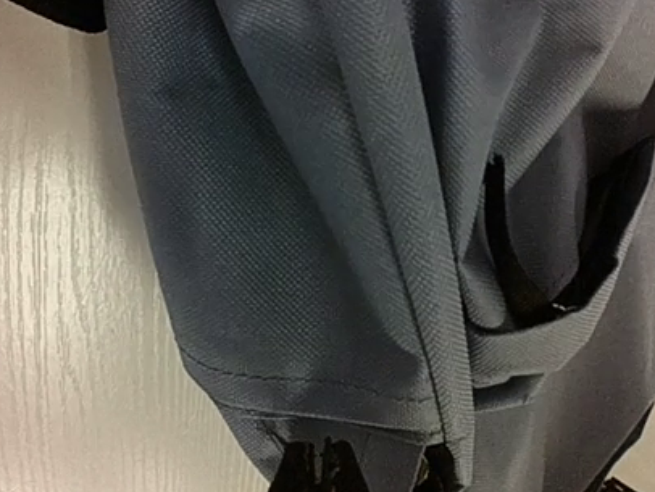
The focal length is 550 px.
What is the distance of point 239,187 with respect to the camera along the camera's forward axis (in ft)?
0.39

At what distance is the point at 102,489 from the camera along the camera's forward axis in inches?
8.33

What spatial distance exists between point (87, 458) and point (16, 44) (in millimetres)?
161

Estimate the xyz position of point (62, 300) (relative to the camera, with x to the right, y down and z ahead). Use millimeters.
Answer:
(-87, 20, 167)

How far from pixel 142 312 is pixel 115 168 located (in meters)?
0.06

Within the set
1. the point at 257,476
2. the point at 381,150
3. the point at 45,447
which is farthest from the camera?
the point at 257,476

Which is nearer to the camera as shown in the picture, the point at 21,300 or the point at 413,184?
the point at 413,184

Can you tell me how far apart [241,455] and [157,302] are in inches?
4.24

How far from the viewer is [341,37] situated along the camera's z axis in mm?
88

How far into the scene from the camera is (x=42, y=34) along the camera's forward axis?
0.425 ft

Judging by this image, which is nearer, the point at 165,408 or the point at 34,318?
the point at 34,318

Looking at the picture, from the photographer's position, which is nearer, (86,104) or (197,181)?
(197,181)

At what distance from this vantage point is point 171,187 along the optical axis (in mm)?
118

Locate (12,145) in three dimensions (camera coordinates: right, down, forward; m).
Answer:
(-0.090, -0.026, 0.138)

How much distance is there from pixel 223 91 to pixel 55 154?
0.07 metres

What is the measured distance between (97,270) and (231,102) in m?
0.09

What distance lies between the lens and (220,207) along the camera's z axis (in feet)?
0.39

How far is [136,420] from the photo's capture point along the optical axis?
8.17 inches

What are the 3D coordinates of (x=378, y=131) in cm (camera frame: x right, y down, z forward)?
(0.9, -2.0, 9.5)

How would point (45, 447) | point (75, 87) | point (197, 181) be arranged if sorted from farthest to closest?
point (45, 447), point (75, 87), point (197, 181)

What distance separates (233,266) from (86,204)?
0.07m

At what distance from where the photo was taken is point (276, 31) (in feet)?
0.31

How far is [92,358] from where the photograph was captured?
18.4 cm
